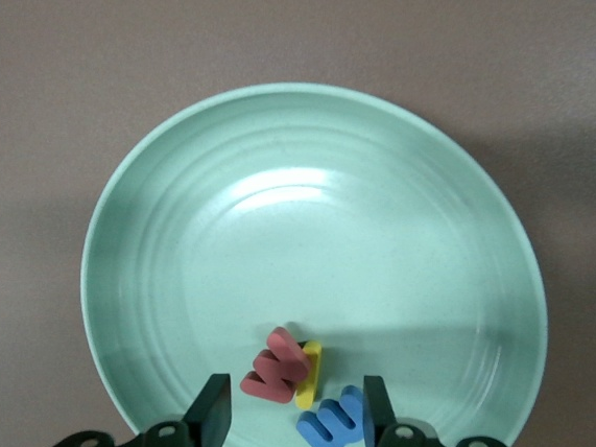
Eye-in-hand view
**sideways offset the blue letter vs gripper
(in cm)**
1.6cm right

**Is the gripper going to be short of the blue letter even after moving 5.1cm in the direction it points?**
no

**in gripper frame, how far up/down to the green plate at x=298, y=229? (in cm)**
7.2cm up

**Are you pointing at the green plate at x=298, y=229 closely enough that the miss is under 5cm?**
no

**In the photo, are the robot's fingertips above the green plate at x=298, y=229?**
no

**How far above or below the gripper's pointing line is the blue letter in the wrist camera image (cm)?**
2.1cm down

